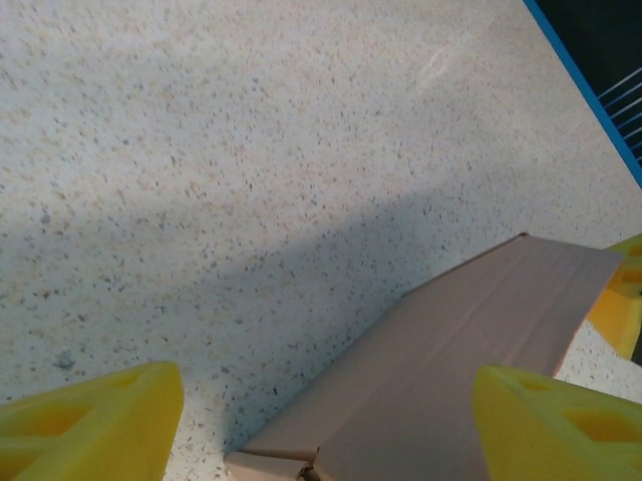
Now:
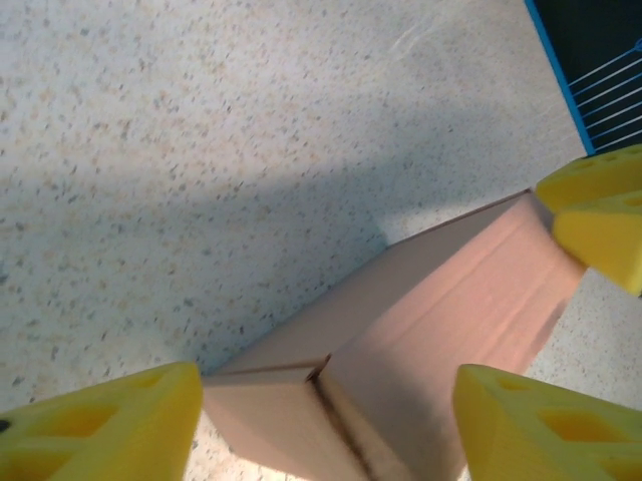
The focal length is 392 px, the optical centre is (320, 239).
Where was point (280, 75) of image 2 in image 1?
[295, 146]
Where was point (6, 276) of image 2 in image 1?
[73, 361]
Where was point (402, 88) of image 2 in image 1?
[415, 136]
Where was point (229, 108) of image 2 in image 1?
[250, 186]
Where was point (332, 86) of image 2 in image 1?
[345, 147]
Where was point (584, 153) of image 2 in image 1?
[623, 166]
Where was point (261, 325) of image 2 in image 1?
[292, 384]
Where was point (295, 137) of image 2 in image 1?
[313, 202]
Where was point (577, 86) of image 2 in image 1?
[607, 98]
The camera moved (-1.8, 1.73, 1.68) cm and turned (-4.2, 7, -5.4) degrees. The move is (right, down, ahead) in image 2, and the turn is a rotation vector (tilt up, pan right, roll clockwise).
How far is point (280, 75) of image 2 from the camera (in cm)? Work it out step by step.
Match in image 1: (295, 146)
Lens distortion: small
Corrected for the turn = (295, 146) rotated by (4.2, -7, 5.4) degrees = (256, 109)
Disparity in y = 109 - 75 = 34 px
Pixels from centre = 109 - 239 = -130 px
Depth = (focal length × move down - pixels from centre × move ahead) / disparity = (392 × 1.73 - (-130) × 1.68) / 34 = (678.16 - (-218.4)) / 34 = 896.56 / 34 = 26.4 cm
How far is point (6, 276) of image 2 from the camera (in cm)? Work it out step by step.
Match in image 1: (73, 361)
Lens distortion: small
Corrected for the turn = (73, 361) rotated by (4.2, -7, 5.4) degrees = (-4, 312)
Disparity in y = 312 - 276 = 36 px
Pixels from centre = 312 - 239 = 73 px
Depth = (focal length × move down - pixels from centre × move ahead) / disparity = (392 × 1.73 - 73 × 1.68) / 36 = (678.16 - 122.64) / 36 = 555.52 / 36 = 15.4 cm
